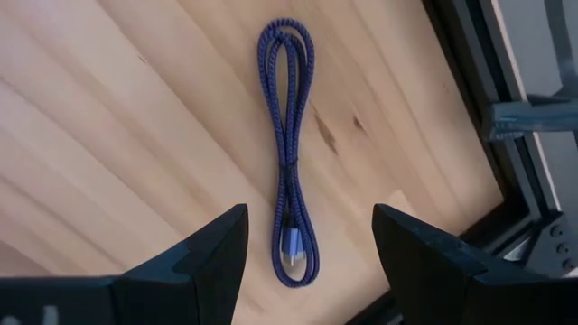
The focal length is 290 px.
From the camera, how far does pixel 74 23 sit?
135mm

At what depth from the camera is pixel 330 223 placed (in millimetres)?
202

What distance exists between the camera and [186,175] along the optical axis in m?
0.169

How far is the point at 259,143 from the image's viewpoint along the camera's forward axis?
0.173 meters

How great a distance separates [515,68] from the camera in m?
0.192

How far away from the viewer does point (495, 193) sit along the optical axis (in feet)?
0.750

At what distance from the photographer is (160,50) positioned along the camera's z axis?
14.7 centimetres

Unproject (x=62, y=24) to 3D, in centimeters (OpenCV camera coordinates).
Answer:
(-10.4, -6.5, 13.4)

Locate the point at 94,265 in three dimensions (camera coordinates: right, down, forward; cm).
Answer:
(-11.5, 6.1, 17.2)

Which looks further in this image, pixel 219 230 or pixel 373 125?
pixel 373 125

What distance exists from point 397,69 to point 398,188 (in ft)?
0.268

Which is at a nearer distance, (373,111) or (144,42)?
(144,42)

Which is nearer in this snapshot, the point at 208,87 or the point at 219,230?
the point at 219,230

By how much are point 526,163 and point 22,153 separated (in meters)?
0.329

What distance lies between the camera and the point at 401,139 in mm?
196

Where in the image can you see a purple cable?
(293, 143)

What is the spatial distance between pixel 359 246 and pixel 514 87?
0.496 feet
